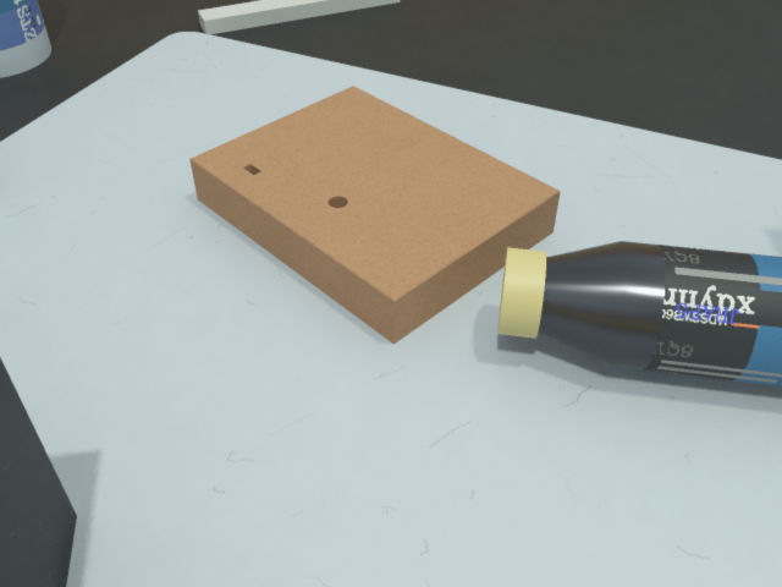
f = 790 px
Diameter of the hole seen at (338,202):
0.008 meters
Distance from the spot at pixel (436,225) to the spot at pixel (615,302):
0.079 meters
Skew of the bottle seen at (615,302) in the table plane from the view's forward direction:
81 degrees
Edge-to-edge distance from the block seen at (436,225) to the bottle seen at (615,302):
0.014 meters
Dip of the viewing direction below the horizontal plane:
42 degrees
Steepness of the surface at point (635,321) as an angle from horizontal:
62 degrees
